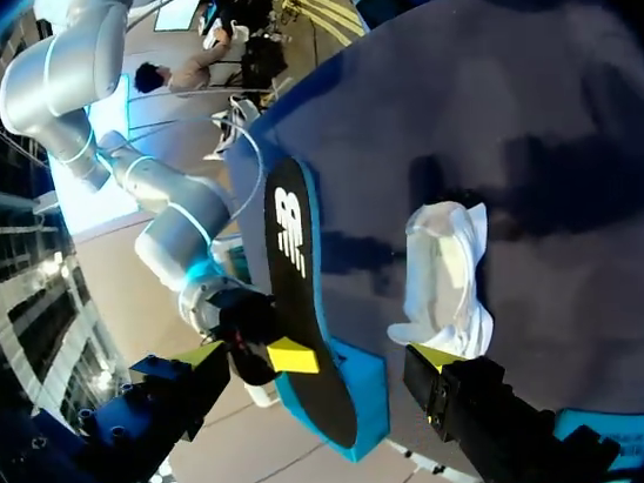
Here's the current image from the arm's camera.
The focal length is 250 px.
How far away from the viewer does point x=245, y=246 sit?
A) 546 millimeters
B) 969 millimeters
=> B
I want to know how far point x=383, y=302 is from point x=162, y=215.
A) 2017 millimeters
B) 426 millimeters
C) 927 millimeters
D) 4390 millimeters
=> B
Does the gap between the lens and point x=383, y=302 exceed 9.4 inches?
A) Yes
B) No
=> A
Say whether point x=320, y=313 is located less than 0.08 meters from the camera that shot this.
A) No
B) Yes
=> A
